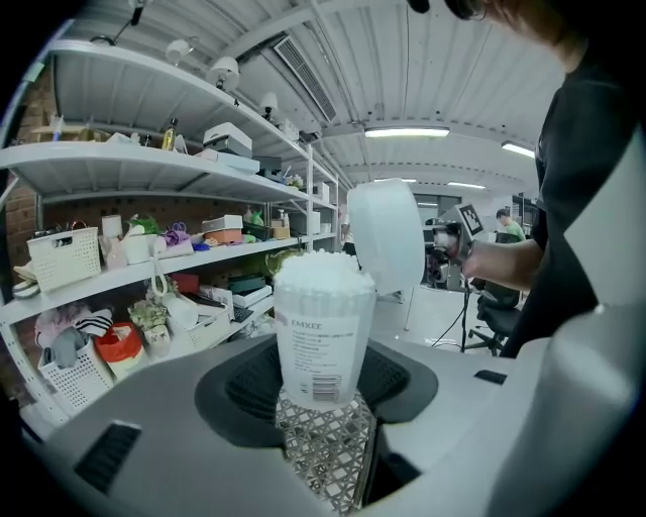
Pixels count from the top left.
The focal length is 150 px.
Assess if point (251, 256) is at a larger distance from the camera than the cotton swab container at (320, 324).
yes
